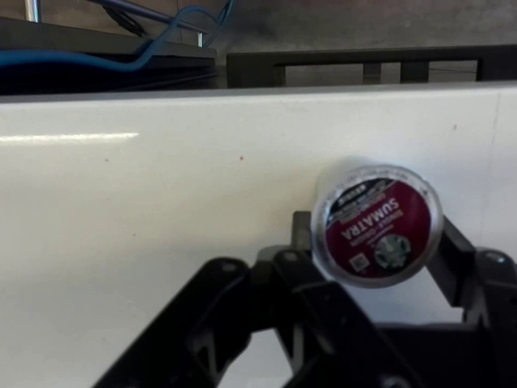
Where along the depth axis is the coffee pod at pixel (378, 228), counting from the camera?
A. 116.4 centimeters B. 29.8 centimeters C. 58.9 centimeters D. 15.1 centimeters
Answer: D. 15.1 centimeters
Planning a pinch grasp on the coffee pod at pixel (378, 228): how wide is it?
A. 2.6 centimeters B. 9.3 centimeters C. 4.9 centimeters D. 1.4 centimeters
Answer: C. 4.9 centimeters
